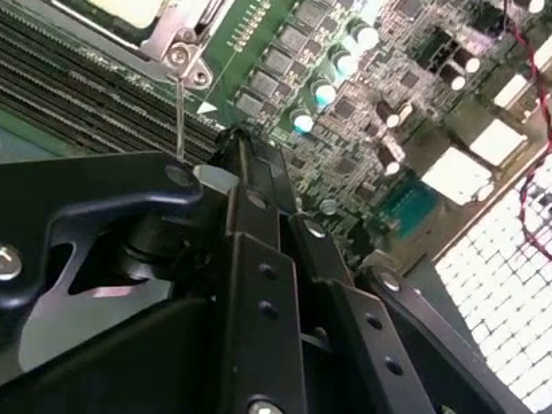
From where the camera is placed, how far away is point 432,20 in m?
0.213

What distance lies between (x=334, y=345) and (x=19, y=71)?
0.582ft

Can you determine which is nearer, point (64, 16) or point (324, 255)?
point (324, 255)

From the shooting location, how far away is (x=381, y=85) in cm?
22.5

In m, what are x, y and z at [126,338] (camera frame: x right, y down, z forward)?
(-0.021, 0.019, 0.075)

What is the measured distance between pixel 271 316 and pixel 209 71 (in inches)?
5.84

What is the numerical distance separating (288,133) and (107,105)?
7.8 centimetres

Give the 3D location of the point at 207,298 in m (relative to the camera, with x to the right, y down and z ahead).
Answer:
(-0.012, 0.016, 0.092)

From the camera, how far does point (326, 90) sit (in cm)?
21.5

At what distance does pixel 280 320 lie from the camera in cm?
8.5

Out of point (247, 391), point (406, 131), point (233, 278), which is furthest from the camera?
point (406, 131)

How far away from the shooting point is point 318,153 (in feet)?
0.783

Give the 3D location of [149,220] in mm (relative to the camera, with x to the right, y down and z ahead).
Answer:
(-26, 3, 106)

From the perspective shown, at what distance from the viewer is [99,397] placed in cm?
6.4

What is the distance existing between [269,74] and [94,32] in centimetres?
7.1

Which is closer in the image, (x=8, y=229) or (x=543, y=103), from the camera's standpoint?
(x=8, y=229)

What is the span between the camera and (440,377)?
10.6cm

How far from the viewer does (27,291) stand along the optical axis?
69mm

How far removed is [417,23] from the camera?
0.698 feet

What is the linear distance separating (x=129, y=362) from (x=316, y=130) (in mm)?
174

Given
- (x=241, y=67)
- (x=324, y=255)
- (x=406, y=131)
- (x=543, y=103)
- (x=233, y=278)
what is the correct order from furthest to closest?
(x=406, y=131)
(x=241, y=67)
(x=543, y=103)
(x=324, y=255)
(x=233, y=278)

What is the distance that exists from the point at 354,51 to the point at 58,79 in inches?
4.71

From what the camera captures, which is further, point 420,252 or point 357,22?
point 420,252
